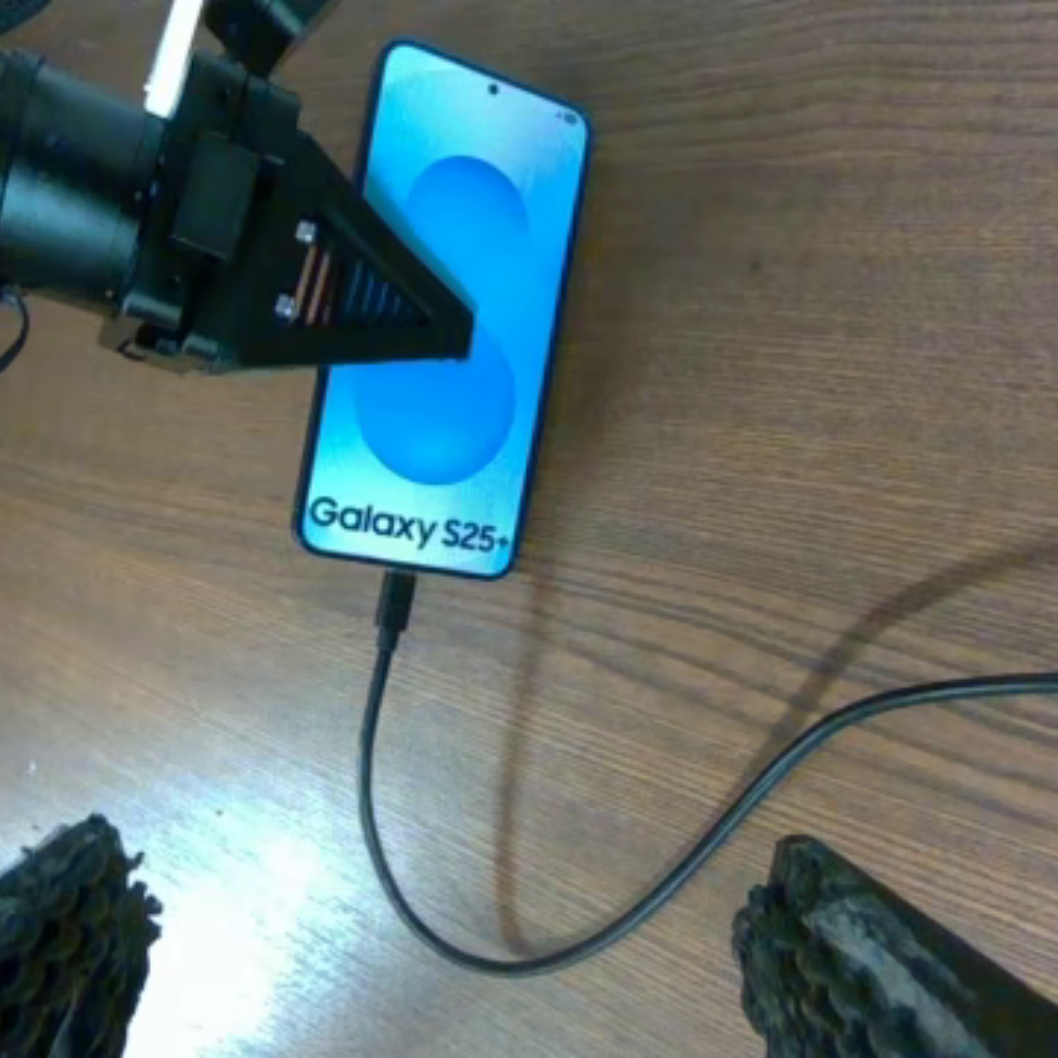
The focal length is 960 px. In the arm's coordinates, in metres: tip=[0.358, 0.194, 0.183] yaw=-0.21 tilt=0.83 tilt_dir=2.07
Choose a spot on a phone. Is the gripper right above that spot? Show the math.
Phone: pixel (477, 145)
Going straight down, the gripper lands at: (883, 764)
Gap right in the picture ≈ -0.096 m
Gap up in the picture ≈ 0.185 m
Picture right, in the arm's axes = (cos(yaw), sin(yaw)) = (cos(-0.21), sin(-0.21)) = (0.978, -0.208)
Picture up, in the arm's axes = (-sin(yaw), cos(yaw)) = (0.208, 0.978)
Move = gap right × picture right + gap up × picture up = -0.096 × (0.978, -0.208) + 0.185 × (0.208, 0.978) = (-0.055, 0.201) m
New position = tip + move = (0.358, 0.194) + (-0.055, 0.201) = (0.303, 0.395) m
Length of the move = √((-0.055)² + 0.201²) = 0.208 m
Lined up (within 0.02 m)? 0.208 ≥ 0.02, so no
